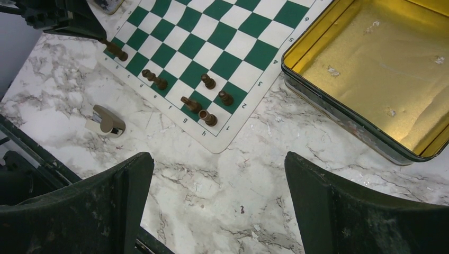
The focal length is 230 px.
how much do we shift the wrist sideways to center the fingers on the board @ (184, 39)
I'd say 6.2 centimeters to the left.
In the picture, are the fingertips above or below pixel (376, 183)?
In the picture, the fingertips are above pixel (376, 183).
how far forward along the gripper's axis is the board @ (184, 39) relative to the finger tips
I'd say 27.3 centimeters.
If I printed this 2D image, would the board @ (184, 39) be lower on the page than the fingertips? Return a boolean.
False.
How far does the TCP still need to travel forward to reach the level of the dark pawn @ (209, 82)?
The dark pawn @ (209, 82): 17.9 centimeters.
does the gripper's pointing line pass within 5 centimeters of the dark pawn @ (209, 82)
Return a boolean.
False
